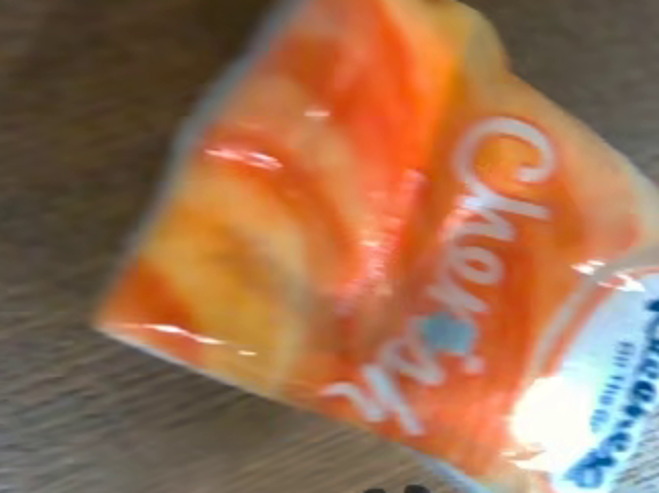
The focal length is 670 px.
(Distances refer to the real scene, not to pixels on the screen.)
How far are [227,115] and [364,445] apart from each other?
6.6 centimetres

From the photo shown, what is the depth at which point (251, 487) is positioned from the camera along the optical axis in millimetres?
114

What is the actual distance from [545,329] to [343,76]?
38mm

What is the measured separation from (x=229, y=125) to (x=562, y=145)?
0.039m

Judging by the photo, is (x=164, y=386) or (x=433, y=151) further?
(x=164, y=386)

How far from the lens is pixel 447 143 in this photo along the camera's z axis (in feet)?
0.252

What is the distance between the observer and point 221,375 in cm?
7.8

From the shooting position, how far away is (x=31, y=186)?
98 mm

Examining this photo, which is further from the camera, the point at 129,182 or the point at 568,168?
the point at 129,182

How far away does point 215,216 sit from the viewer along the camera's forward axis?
75 millimetres

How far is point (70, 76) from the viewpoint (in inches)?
3.76

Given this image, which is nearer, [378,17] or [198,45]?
[378,17]

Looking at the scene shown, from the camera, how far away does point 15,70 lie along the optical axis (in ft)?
0.310

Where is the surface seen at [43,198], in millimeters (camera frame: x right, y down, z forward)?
(-40, -7, 99)

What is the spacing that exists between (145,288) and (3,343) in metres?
0.040

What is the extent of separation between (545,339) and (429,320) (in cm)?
1.5

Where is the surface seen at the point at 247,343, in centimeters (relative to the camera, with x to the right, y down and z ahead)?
(-0.9, 1.1, 7.7)

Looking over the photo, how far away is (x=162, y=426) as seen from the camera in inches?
4.30

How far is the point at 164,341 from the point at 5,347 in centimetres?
4.0

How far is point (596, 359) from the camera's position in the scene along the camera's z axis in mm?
80

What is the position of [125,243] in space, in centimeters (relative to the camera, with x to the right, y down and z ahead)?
(-3.0, 0.0, 10.1)
